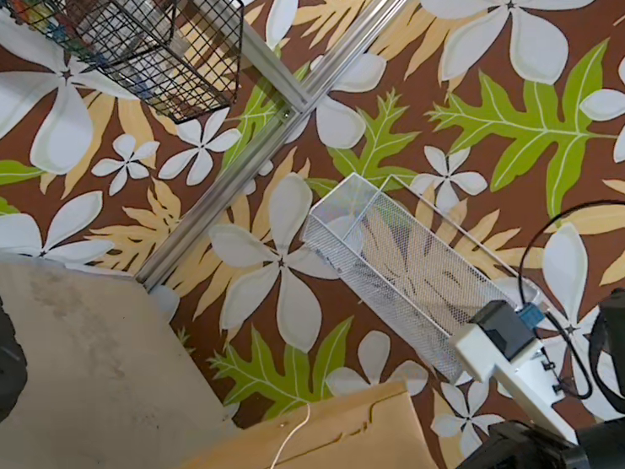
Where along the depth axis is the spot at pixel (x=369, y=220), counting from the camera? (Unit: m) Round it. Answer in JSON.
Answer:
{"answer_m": 0.84}
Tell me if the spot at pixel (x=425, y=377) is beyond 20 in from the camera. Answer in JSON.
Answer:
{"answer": true}
